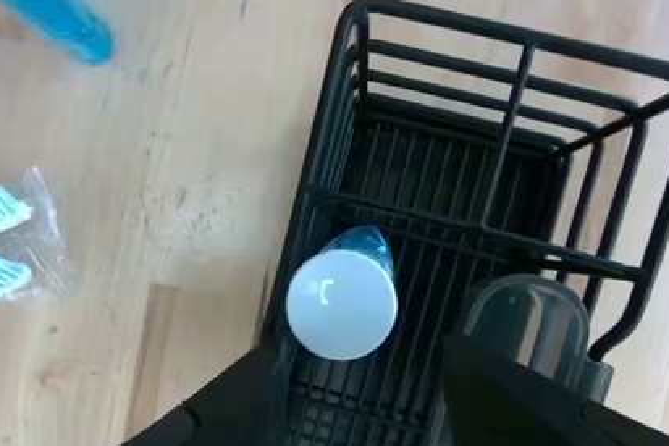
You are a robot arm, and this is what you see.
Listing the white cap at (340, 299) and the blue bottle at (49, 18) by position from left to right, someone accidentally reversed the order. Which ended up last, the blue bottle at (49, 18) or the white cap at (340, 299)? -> the blue bottle
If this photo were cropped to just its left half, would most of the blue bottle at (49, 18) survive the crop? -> yes
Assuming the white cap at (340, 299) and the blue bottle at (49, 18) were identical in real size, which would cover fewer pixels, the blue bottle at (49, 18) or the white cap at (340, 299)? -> the blue bottle
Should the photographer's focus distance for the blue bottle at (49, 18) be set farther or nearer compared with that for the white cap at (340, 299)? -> farther
